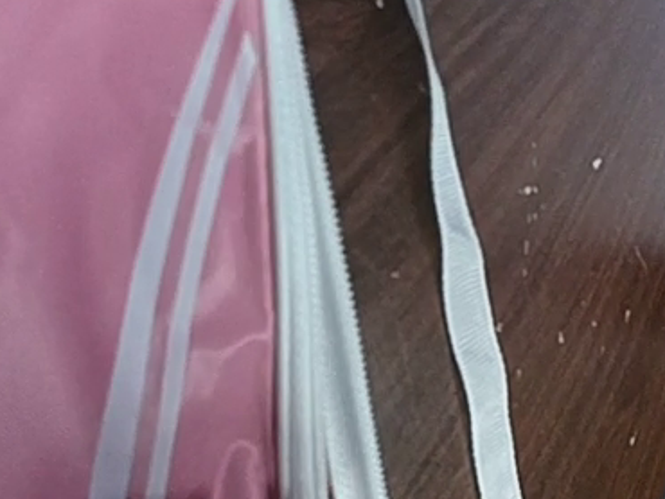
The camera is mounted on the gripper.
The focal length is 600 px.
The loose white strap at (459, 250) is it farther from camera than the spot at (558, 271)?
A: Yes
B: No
B
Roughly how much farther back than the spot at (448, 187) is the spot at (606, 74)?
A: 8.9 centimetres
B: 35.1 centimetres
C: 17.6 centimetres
A
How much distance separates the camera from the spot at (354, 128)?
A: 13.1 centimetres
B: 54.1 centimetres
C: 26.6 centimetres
A
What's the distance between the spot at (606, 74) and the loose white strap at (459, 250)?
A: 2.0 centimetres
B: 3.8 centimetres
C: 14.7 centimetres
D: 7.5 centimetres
C
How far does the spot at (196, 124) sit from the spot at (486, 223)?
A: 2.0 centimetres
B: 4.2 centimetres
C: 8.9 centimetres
C
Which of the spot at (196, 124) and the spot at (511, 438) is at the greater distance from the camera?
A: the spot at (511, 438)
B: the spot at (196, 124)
A
